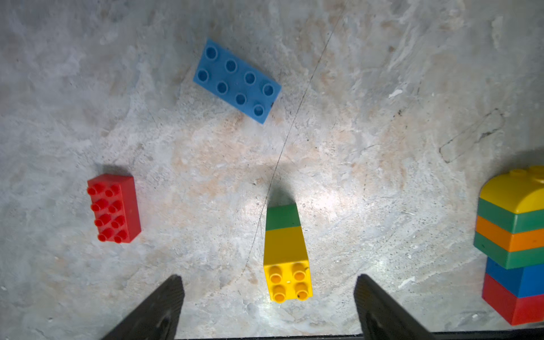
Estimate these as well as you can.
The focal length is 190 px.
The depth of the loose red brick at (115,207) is 7.2 in.
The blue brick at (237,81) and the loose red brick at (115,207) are 6.3 in apart.
